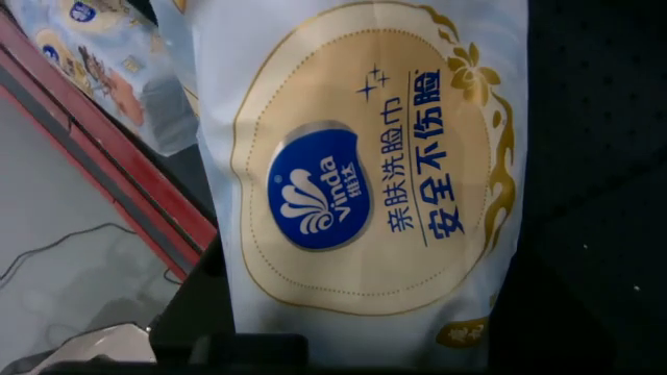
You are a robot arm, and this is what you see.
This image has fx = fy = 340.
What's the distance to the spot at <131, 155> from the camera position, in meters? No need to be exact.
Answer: 0.40 meters
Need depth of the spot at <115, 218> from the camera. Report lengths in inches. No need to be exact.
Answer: 50 inches
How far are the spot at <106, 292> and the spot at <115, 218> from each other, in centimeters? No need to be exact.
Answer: 26 centimeters
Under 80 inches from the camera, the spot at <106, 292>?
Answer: yes
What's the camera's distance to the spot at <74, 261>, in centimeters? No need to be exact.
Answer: 120 centimeters
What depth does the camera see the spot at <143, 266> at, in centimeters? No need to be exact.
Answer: 122 centimeters
